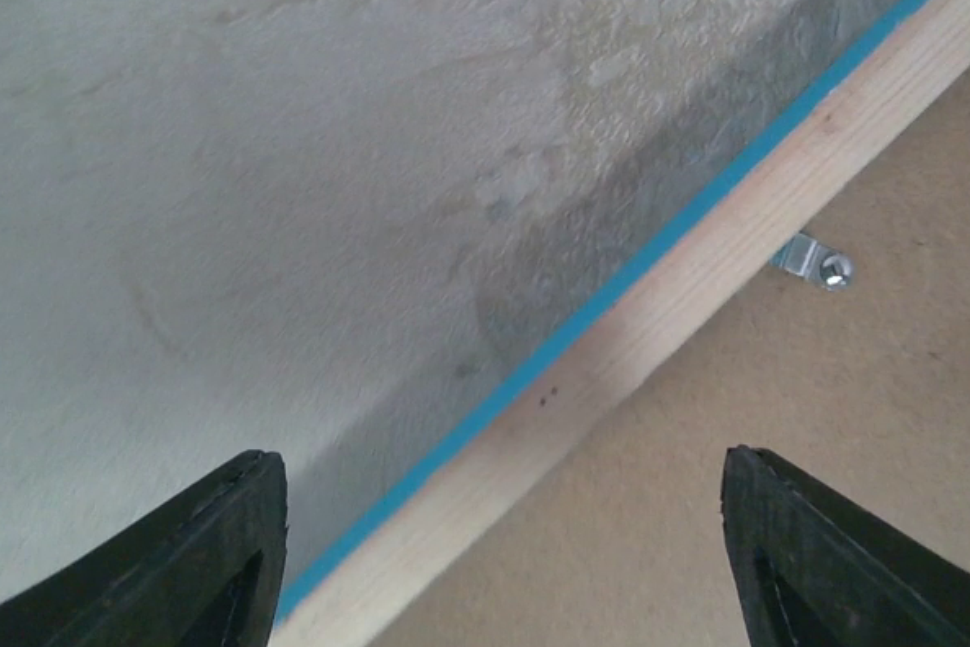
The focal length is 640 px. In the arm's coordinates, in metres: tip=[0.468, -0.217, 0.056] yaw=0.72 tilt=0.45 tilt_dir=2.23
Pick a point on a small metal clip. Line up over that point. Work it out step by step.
Small metal clip: pixel (812, 260)
Spot straight below the gripper: (502, 445)
Gap right in the image ≈ 0.062 m
Gap up in the image ≈ 0.034 m
Image right, in the arm's axes = (cos(yaw), sin(yaw)) = (cos(0.72), sin(0.72)) = (0.752, 0.659)
Image up, in the arm's axes = (-sin(yaw), cos(yaw)) = (-0.659, 0.752)
Move = gap right · image right + gap up · image up = 0.062 · (0.752, 0.659) + 0.034 · (-0.659, 0.752) = (0.024, 0.066) m
Goal = tip + move = (0.468, -0.217) + (0.024, 0.066) = (0.492, -0.151) m
Length of the move = √(0.024² + 0.066²) = 0.070 m
Lined up before moving (within 0.02 m)? 0.070 ≥ 0.02, so no
